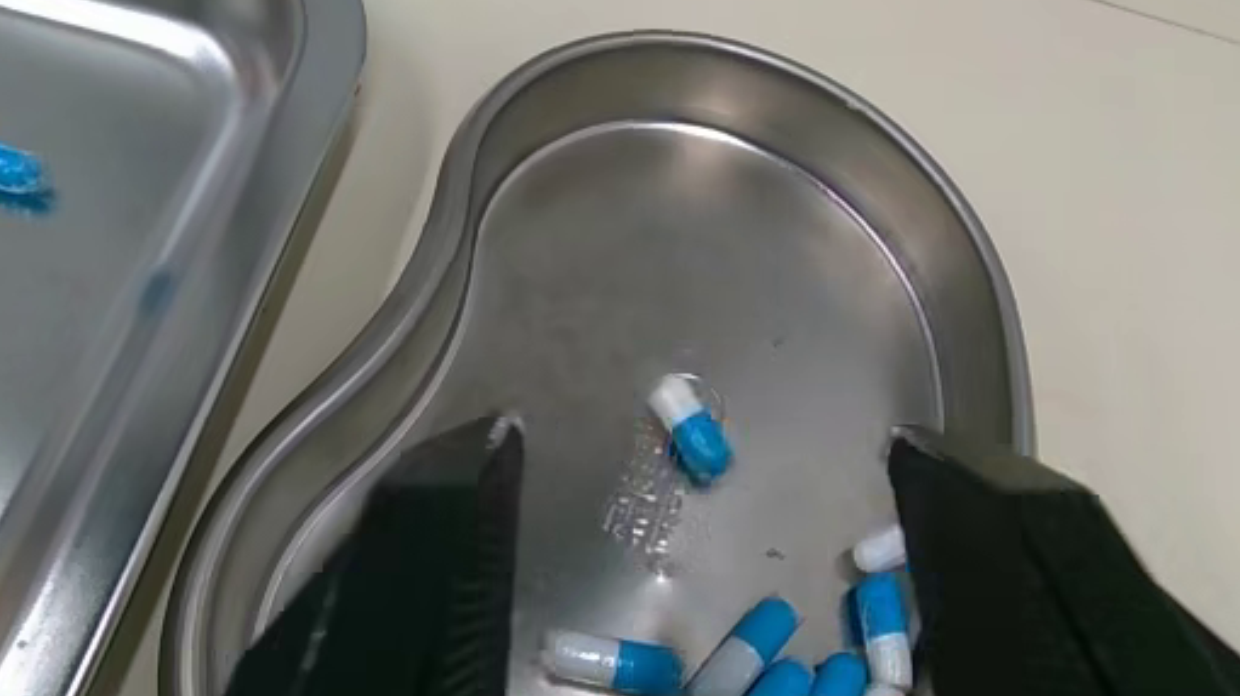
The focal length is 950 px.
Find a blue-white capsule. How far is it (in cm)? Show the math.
Location: (629, 668)
Opposite edges: (541, 653), (680, 676)
Size in pixels = √((680 - 541)² + (676 - 653)²) = 141 px
Real size ≈ 2.2 cm
Depth = focal length · real size / size in pixels = 950 · 2.2 / 141 = 14.8 cm
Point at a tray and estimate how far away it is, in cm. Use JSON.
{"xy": [663, 202], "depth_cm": 19.5}
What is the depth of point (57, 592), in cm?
11.7
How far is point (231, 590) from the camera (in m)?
0.13
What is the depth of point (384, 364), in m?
0.15
